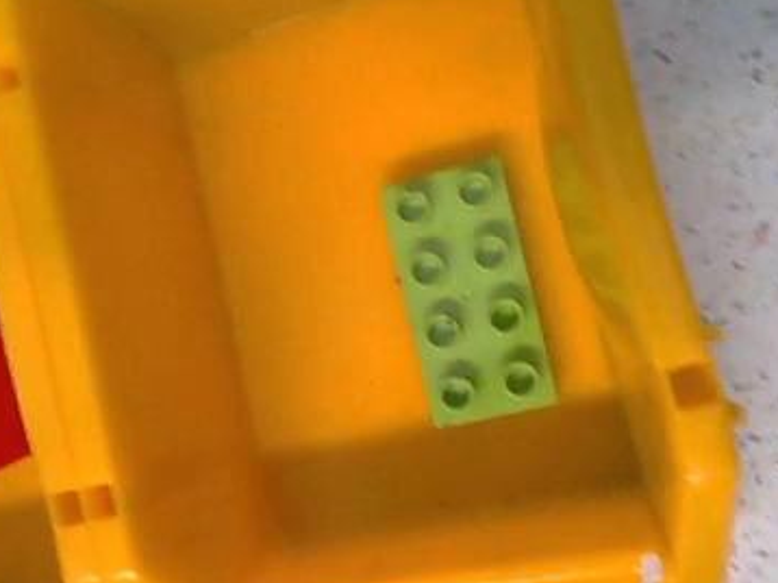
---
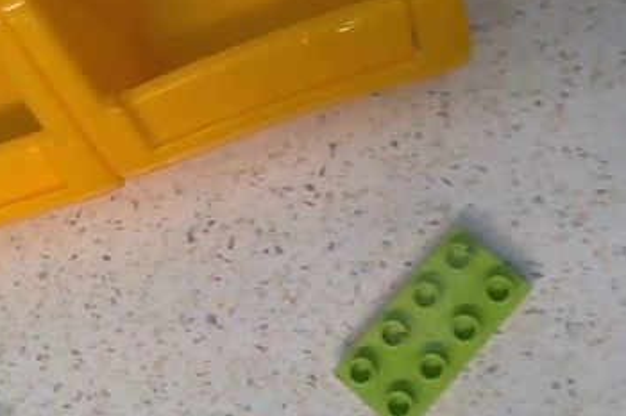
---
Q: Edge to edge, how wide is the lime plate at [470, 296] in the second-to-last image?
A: About 3.1 centimeters
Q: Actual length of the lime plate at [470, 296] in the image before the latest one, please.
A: About 6.4 centimeters
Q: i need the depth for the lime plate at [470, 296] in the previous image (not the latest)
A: About 21.5 centimeters
